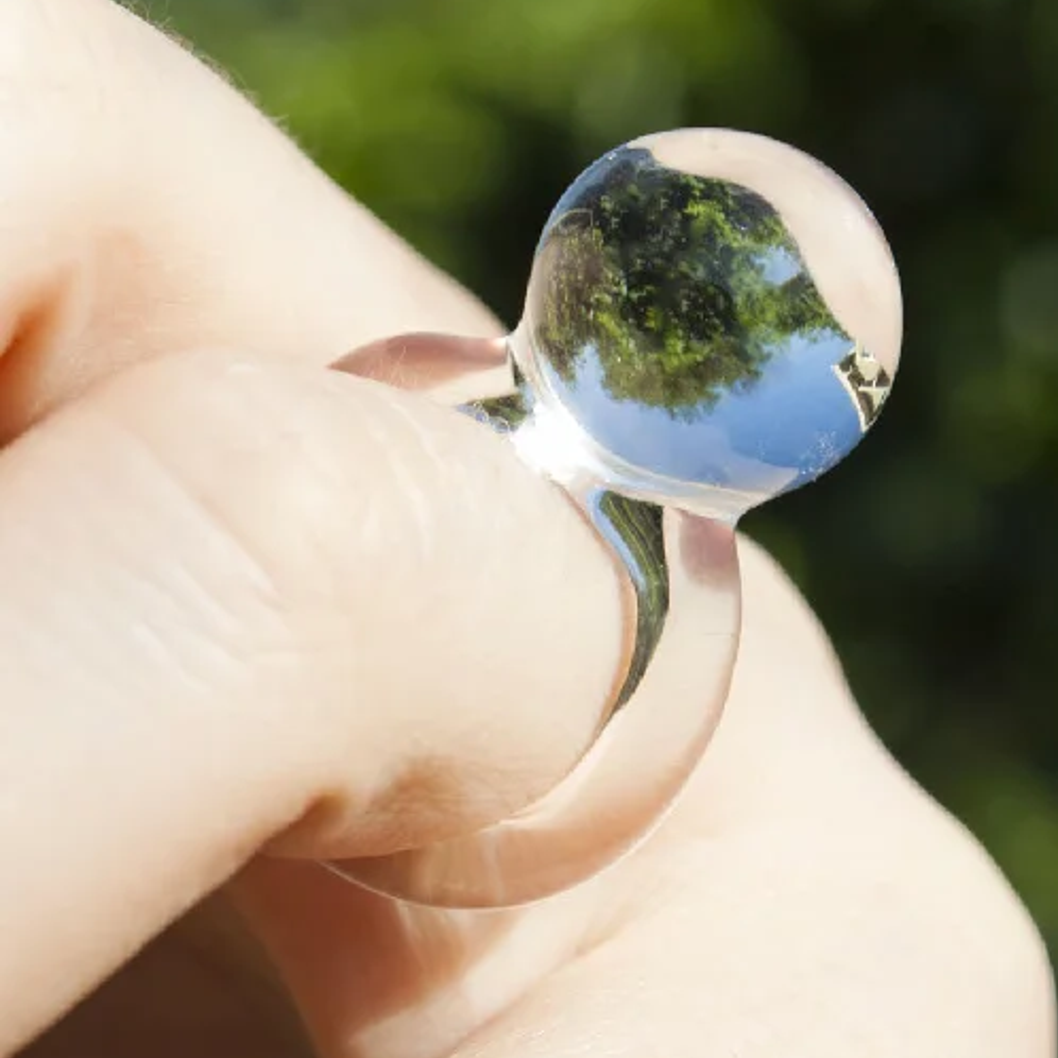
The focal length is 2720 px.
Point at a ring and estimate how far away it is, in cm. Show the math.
Pixel: (659, 449)
Opposite edges: (525, 901), (755, 137)
Size in pixels = √((755 − 525)² + (901 − 137)²) = 798 px
Real size ≈ 3.3 cm
Depth = focal length × real size ÷ size in pixels = 2720 × 3.3 ÷ 798 = 11.2 cm
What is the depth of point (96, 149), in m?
0.133
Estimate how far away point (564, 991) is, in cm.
13.4
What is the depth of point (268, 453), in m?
0.117
